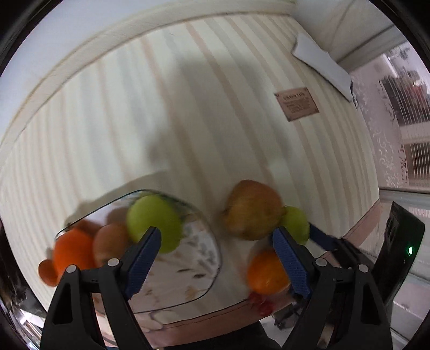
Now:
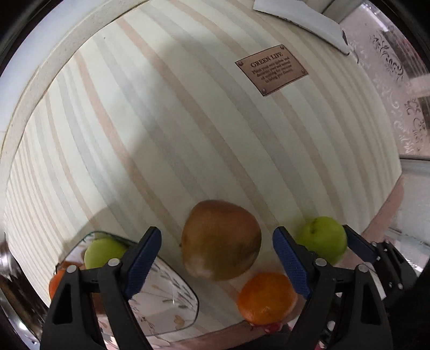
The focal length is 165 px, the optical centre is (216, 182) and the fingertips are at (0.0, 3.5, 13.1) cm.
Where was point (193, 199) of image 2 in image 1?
[231, 180]
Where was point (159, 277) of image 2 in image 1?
[186, 243]
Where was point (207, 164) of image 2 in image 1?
[245, 157]
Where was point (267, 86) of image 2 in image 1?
[291, 115]
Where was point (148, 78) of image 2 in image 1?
[209, 81]
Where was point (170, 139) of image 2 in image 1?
[221, 132]
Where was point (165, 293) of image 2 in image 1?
[184, 262]
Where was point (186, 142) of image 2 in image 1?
[233, 137]
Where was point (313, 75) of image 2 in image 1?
[322, 114]
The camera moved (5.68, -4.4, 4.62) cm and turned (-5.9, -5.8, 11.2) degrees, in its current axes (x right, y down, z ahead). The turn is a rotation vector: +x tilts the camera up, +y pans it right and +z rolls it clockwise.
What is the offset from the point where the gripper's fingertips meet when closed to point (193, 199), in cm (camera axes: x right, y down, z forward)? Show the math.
Match in image 1: (231, 180)
Lens distortion: small
Without the rotation = (231, 180) rotated by (5.9, 5.8, -11.2) degrees = (246, 158)
Disparity in x = 246 - 193 = 53 px
Pixels from centre = 246 - 216 = 30 px
Depth = (focal length * move right - pixels from centre * move ahead) / disparity = (165 * 5.68 - 30 * 4.62) / 53 = (937.2 - 138.6) / 53 = 798.6 / 53 = 15.1 cm
Right of the camera = (x - centre x) * depth / focal length = (193 - 216) * 15.1 / 165 = -2.1 cm
Down from the camera = (y - centre y) * depth / focal length = (199 - 182) * 15.1 / 165 = 1.6 cm
From the fingertips = (right, down, depth) - fingertips = (-2.1, 1.6, 15.1) - (0.0, 3.5, 13.1) = (-2.1, -1.9, 2.0) cm
Between the fingers? no
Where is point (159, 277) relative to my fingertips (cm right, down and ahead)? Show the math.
Match in image 1: (186, 243)
Lens distortion: too large to triangulate
Depth by eye ≈ 15.0 cm
Right of the camera ≈ -6.1 cm
Down from the camera ≈ 10.2 cm
From the fingertips = (right, down, depth) - fingertips = (-6.1, 10.2, 15.0) - (0.0, 3.5, 13.1) = (-6.1, 6.7, 1.9) cm
Between the fingers? no
